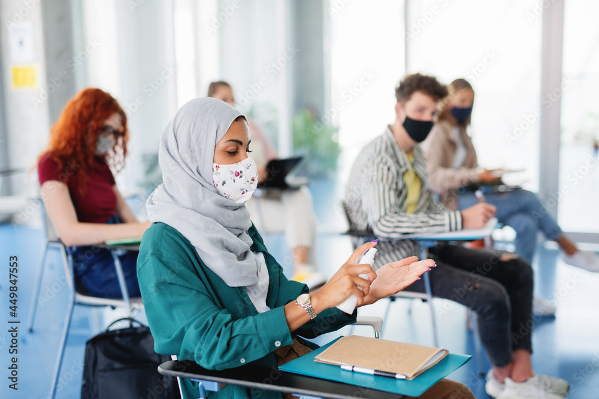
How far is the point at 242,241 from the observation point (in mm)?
1472

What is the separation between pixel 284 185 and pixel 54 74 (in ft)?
10.2

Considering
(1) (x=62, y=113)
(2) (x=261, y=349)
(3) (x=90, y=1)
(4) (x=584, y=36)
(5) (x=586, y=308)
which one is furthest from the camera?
(3) (x=90, y=1)

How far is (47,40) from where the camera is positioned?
17.7 feet

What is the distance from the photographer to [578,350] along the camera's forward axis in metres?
2.84

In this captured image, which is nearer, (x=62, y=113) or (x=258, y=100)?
(x=62, y=113)

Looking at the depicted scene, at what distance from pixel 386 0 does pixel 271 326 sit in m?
4.61

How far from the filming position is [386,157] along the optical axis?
245 centimetres

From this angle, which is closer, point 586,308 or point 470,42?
point 586,308

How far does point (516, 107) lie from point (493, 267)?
292 cm

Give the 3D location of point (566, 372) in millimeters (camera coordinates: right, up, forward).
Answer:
(1261, -818, 2602)

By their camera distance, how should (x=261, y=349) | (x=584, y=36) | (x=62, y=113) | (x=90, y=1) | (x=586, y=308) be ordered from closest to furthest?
1. (x=261, y=349)
2. (x=62, y=113)
3. (x=586, y=308)
4. (x=584, y=36)
5. (x=90, y=1)

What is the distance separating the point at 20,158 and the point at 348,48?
359 centimetres

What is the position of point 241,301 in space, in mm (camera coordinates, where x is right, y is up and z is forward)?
(-149, -262, 1416)

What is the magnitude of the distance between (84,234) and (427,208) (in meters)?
1.56

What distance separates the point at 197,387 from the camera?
4.47ft

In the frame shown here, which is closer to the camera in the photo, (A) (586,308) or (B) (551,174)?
(A) (586,308)

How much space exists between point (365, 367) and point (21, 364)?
2.29 meters

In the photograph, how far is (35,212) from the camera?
19.5ft

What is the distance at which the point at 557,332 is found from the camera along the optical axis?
10.2 feet

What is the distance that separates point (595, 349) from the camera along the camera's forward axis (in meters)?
2.84

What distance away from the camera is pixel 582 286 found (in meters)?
3.90

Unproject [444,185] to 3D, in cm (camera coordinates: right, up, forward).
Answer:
(90, 9, 343)
